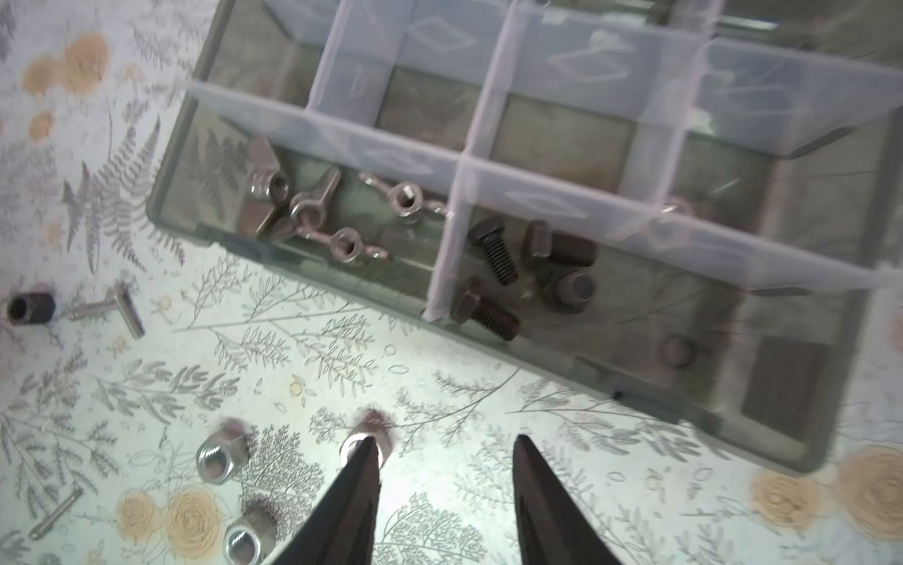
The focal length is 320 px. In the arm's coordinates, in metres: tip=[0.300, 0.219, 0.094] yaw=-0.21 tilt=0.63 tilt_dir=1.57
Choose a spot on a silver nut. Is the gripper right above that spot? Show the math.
Silver nut: pixel (221, 460)
Where the gripper would land: (470, 399)
Offset right in the picture ≈ -0.146 m
Offset up in the picture ≈ -0.036 m
Picture right, in the arm's axes = (cos(yaw), sin(yaw)) = (cos(-0.21), sin(-0.21)) = (0.978, -0.208)
Picture up, in the arm's axes = (-sin(yaw), cos(yaw)) = (0.208, 0.978)
Move = offset right * picture right + offset up * picture up = -0.146 * (0.978, -0.208) + (-0.036) * (0.208, 0.978) = (-0.150, -0.005) m
New position = tip + move = (0.300, 0.219) + (-0.150, -0.005) = (0.150, 0.214) m
Distance to move = sqrt((-0.150)^2 + (-0.005)^2) = 0.150 m
Lined up (within 0.02 m)? 0.150 >= 0.02, so no
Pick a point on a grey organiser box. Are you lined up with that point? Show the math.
Grey organiser box: pixel (584, 114)
Where the gripper would land: (470, 399)
Offset right in the picture ≈ 0.065 m
Offset up in the picture ≈ 0.146 m
Picture right, in the arm's axes = (cos(yaw), sin(yaw)) = (cos(-0.21), sin(-0.21)) = (0.978, -0.208)
Picture up, in the arm's axes = (-sin(yaw), cos(yaw)) = (0.208, 0.978)
Move = offset right * picture right + offset up * picture up = 0.065 * (0.978, -0.208) + 0.146 * (0.208, 0.978) = (0.094, 0.129) m
New position = tip + move = (0.300, 0.219) + (0.094, 0.129) = (0.394, 0.348) m
Distance to move = sqrt(0.094^2 + 0.129^2) = 0.160 m
Lined up (within 0.02 m)? 0.160 >= 0.02, so no
